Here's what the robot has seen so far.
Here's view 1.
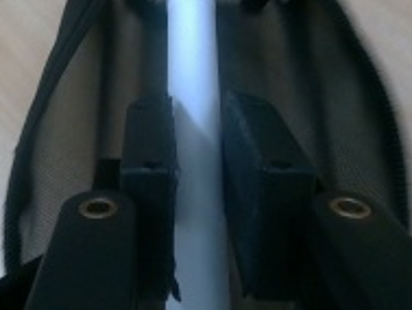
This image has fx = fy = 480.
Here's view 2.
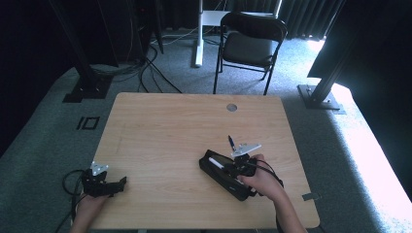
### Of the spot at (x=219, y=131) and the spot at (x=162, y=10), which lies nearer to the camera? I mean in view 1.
The spot at (x=219, y=131).

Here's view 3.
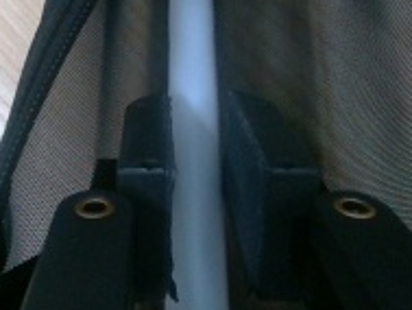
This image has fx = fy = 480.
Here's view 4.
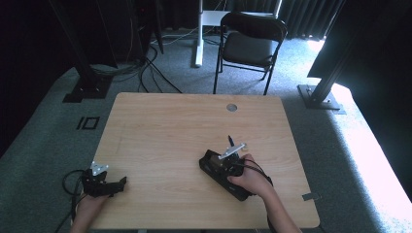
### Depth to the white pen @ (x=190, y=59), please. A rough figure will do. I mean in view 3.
Approx. 12 cm.

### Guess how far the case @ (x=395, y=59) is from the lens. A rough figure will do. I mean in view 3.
Approx. 15 cm.

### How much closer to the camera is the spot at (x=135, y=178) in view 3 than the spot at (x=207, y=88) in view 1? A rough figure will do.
4 cm.

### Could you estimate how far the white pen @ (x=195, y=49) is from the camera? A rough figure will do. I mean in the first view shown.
Approx. 12 cm.

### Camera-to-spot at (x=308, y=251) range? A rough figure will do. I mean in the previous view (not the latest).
Approx. 7 cm.

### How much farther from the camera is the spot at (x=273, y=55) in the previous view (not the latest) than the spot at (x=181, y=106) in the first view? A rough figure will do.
4 cm.

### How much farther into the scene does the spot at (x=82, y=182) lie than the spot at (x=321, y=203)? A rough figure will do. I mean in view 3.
Approx. 6 cm.

